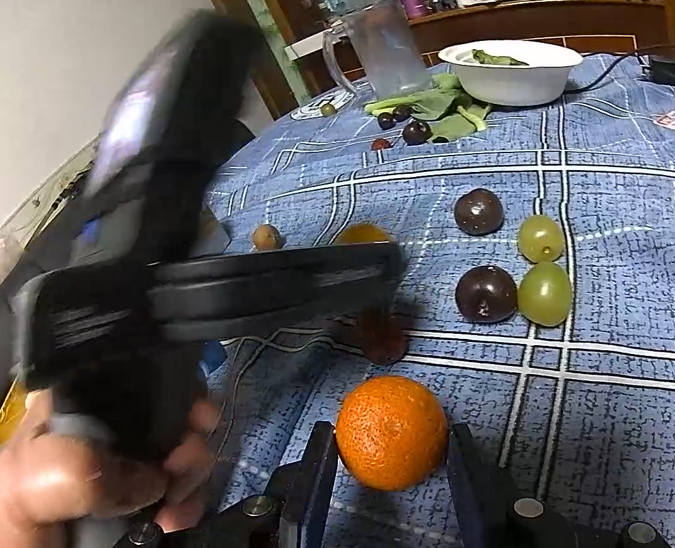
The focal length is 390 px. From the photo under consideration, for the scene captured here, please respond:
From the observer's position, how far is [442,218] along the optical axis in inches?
9.21

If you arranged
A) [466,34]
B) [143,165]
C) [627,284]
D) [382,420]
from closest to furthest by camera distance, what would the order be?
1. [143,165]
2. [382,420]
3. [627,284]
4. [466,34]

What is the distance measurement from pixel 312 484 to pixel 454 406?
7.7 centimetres

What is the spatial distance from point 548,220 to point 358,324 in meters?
0.108

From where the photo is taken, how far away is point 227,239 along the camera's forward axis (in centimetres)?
35.3

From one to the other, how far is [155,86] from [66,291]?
5.5cm

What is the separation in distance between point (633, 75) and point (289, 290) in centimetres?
51.2

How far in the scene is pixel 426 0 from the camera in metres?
0.954

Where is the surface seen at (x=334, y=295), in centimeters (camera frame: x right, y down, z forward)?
(-0.1, 0.6, 11.1)

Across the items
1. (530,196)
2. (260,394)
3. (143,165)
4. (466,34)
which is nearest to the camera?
(143,165)

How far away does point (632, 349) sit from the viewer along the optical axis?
11.8 centimetres

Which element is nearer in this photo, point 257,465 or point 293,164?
point 257,465

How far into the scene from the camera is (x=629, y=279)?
144 mm

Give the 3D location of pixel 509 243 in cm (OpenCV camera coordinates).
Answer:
(9.4, -1.9, 19.8)

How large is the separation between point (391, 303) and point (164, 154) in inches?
5.32

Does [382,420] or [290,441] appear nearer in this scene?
[382,420]

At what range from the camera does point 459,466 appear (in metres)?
0.088

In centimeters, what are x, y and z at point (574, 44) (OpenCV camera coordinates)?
(59.0, -64.9, 75.6)

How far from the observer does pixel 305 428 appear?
0.160 meters

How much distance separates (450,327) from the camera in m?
0.170

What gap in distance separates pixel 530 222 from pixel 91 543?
229 millimetres

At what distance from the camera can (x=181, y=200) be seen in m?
0.093

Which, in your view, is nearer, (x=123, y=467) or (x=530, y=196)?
(x=123, y=467)
